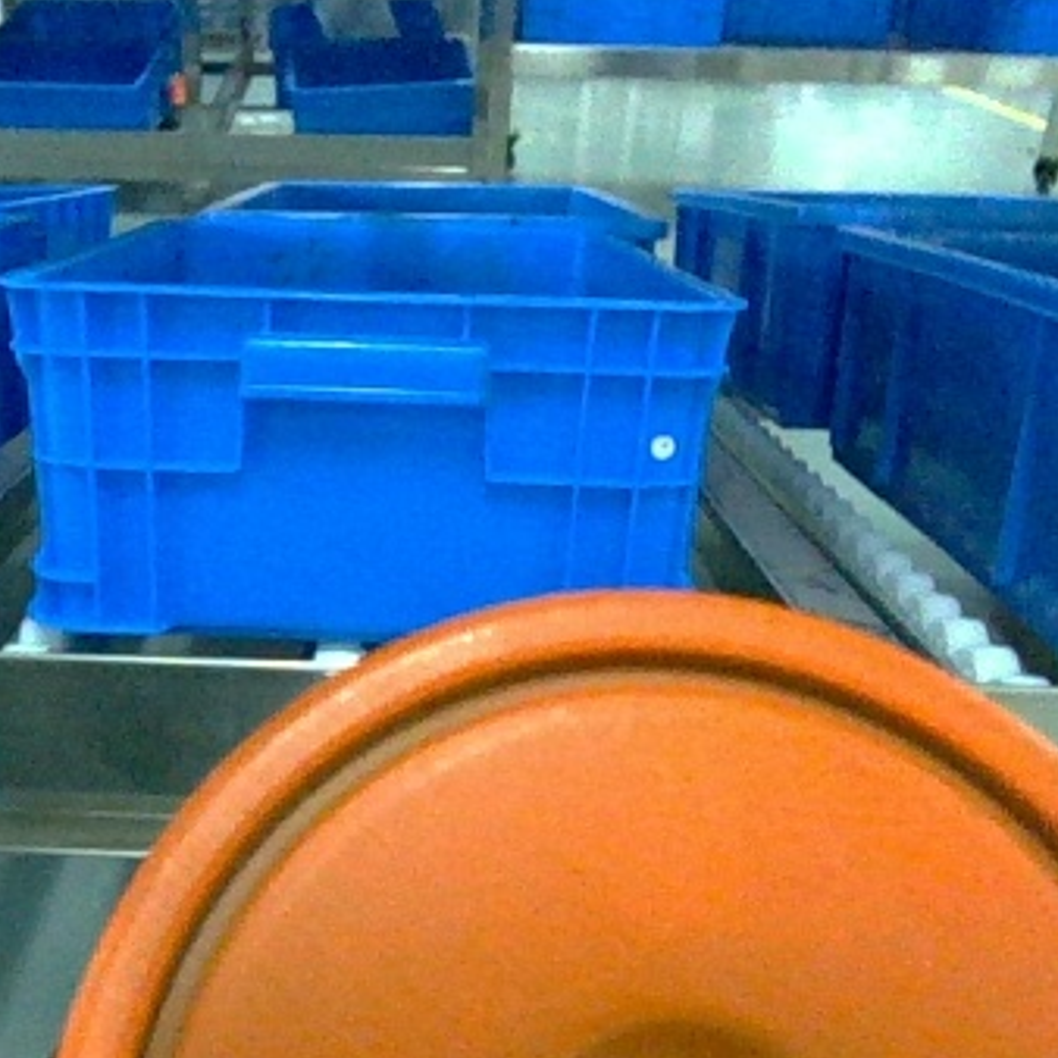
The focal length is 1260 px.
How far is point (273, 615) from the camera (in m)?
0.598
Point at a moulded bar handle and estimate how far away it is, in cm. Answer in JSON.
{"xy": [289, 367], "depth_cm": 53.2}
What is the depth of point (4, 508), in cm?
76.9
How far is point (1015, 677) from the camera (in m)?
0.598
